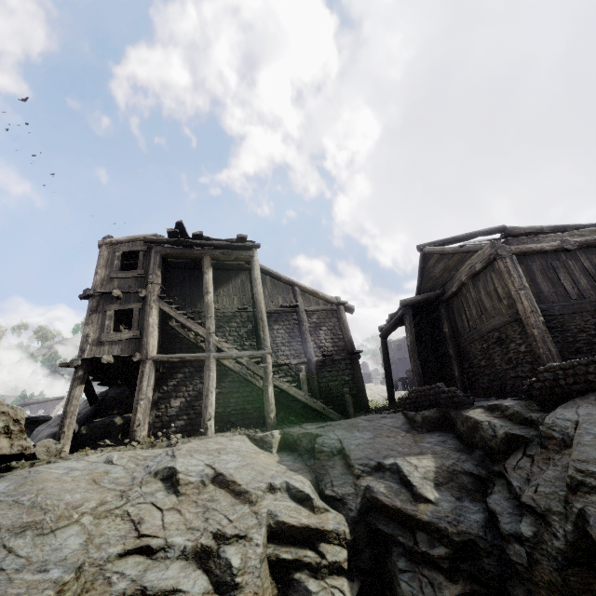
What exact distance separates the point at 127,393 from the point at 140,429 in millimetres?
3346

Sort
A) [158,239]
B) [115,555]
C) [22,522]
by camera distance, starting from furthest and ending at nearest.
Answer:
[158,239] > [115,555] > [22,522]

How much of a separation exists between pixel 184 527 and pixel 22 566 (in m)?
2.50

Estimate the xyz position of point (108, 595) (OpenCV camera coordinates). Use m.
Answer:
(-3.07, 4.82, 4.83)

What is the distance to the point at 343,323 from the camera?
1673 cm

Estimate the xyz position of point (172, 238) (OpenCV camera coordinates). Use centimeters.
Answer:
(-579, -273, 1377)

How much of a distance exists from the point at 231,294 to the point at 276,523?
36.4 ft

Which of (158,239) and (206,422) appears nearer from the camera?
(206,422)

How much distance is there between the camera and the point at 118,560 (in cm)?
529

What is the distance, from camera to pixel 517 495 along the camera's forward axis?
6.21 metres

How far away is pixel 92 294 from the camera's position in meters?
12.1

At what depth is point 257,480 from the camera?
7430 mm

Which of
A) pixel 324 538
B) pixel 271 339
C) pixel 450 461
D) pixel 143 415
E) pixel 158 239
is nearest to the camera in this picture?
pixel 324 538

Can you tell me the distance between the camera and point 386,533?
717 cm

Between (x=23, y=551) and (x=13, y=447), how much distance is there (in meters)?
2.99

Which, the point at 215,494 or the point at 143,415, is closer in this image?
the point at 215,494

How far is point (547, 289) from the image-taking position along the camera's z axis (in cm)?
1064

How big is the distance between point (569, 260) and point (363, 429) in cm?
994

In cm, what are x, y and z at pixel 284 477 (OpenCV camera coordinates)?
(-36, 476, 792)

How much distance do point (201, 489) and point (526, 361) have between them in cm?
1085

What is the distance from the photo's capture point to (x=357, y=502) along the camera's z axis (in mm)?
7668

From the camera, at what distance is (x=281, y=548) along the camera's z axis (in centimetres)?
661

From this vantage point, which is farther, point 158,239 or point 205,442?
point 158,239
